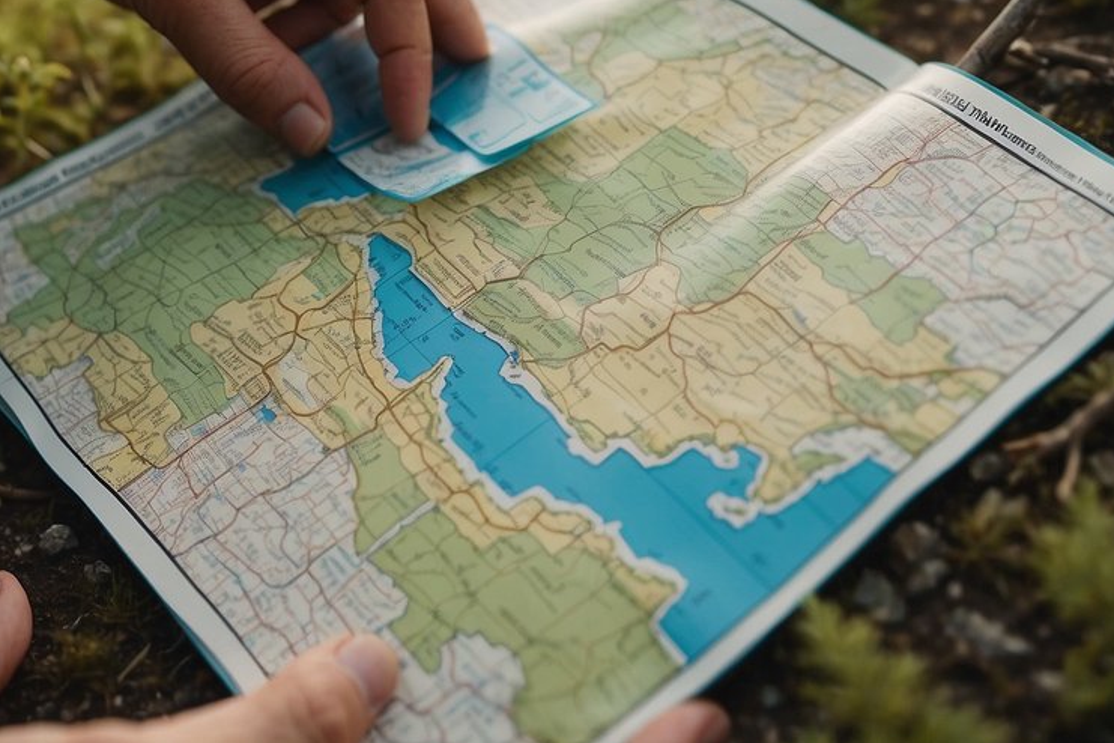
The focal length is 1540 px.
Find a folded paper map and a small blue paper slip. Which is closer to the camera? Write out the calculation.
Folded paper map: at (538, 339), depth ≈ 48.2 cm
Small blue paper slip: at (459, 115), depth ≈ 54.6 cm
Depths: 48.2 < 54.6
Closer: folded paper map
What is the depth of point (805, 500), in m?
0.436
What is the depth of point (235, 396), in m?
0.495
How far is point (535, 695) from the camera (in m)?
0.423
